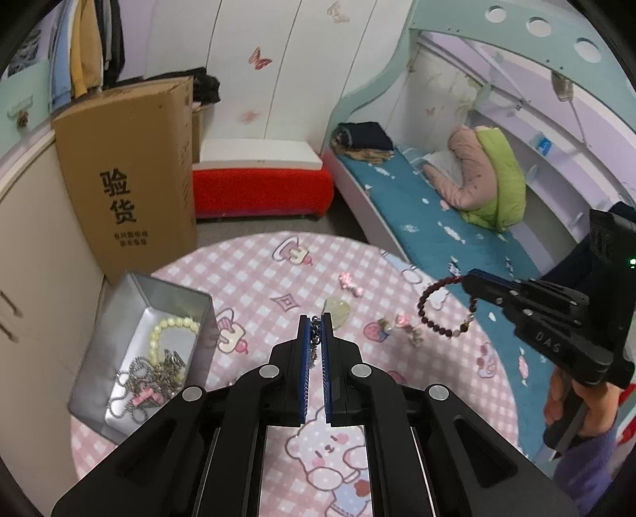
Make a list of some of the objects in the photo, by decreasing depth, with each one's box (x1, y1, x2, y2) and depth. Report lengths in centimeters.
1. folded dark clothing: [333, 122, 394, 151]; 124.5 cm
2. pink pillow: [423, 125, 497, 210]; 109.9 cm
3. white flat box: [193, 139, 322, 170]; 108.4 cm
4. red storage bench: [193, 139, 334, 218]; 108.4 cm
5. green pillow: [469, 128, 526, 232]; 106.4 cm
6. cardboard box: [192, 104, 213, 163]; 86.1 cm
7. folded dark clothing: [115, 67, 220, 105]; 79.7 cm
8. pink hair clip: [338, 272, 364, 297]; 31.8 cm
9. pink hair clip: [396, 314, 411, 328]; 29.7 cm
10. pale green pendant: [323, 297, 350, 330]; 28.1 cm
11. pink hair clip: [131, 387, 154, 406]; 16.3 cm

